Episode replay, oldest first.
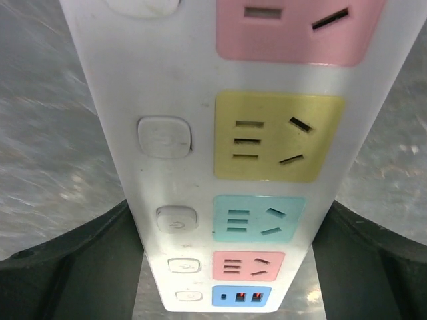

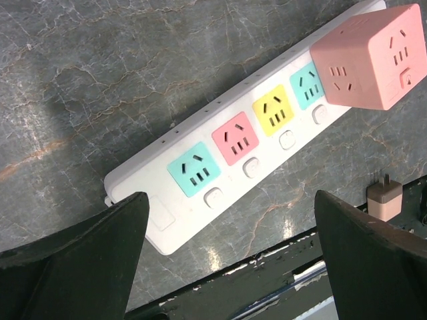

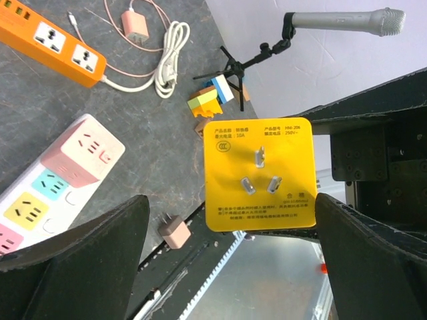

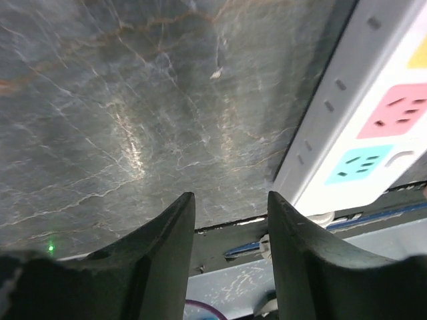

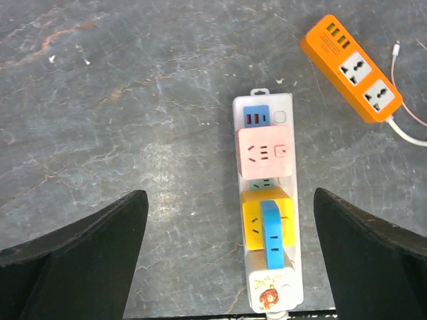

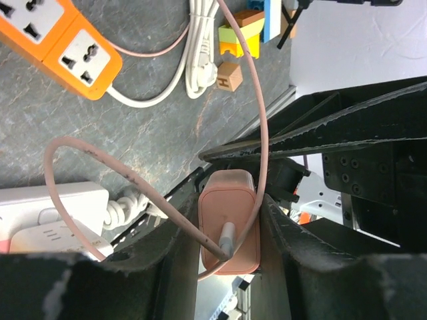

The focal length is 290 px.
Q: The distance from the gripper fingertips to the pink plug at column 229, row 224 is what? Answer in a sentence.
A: It's 0.9 inches.
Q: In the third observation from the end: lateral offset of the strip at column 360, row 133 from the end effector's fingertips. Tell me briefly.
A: Looks like 2.5 inches to the right.
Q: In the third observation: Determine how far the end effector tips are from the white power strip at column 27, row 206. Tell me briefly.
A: 11.8 inches, roughly.
